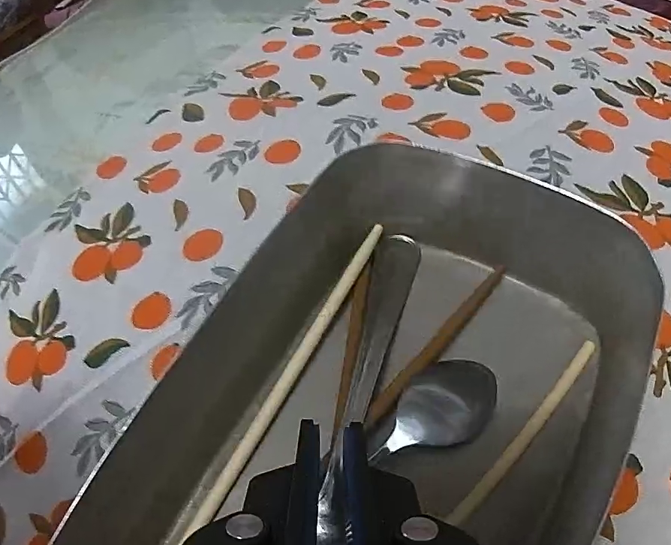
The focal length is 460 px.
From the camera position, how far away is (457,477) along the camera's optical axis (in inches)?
5.59

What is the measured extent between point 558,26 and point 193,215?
1.142ft

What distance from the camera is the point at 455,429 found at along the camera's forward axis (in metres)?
0.15

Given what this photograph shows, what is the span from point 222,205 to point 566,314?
0.579ft

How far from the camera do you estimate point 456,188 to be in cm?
17.0

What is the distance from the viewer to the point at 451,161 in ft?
0.53

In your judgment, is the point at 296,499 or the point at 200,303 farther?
the point at 200,303

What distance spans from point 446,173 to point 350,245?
52 millimetres

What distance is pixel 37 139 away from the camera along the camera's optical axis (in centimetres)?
35.5

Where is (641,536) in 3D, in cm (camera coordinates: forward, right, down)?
(11.8, 11.1, 9.0)

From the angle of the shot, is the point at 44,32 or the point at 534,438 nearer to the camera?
the point at 534,438

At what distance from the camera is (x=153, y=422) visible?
12.2 cm

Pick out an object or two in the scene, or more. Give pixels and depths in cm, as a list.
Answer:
- silver metal fork (379, 328): 18.0 cm
- chopsticks (315, 335): 17.5 cm
- rectangular steel tray (645, 298): 12.6 cm
- rectangular stainless-steel tray (630, 260): 13.3 cm

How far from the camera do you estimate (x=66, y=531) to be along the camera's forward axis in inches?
3.84

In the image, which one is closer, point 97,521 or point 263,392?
point 97,521

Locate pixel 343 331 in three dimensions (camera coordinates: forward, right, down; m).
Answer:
(0.181, 0.003, 0.023)

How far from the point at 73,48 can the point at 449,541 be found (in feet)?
2.19

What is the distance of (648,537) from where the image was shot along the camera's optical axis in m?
0.12
